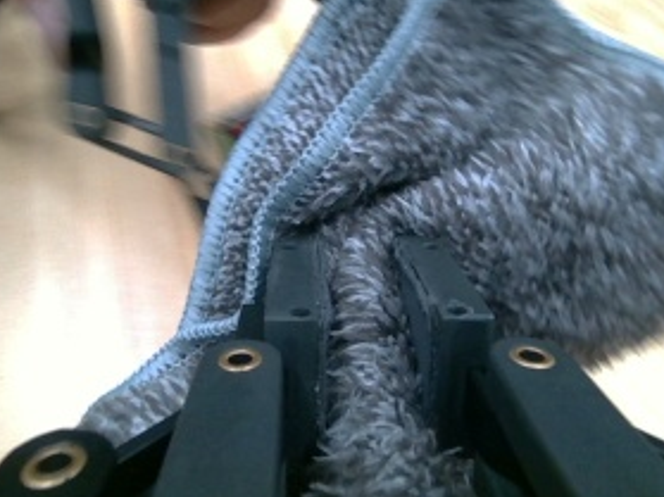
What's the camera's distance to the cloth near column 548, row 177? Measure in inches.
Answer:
Approximately 3.9 inches.
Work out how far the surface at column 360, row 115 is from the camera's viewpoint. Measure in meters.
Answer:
Approximately 0.105 meters.
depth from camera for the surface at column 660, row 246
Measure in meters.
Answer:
Approximately 0.098 meters.
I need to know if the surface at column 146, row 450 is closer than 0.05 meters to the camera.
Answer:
No.
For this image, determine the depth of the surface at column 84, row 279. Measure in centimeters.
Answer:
Approximately 21.7 centimeters.
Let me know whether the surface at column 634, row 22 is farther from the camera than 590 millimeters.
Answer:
No.
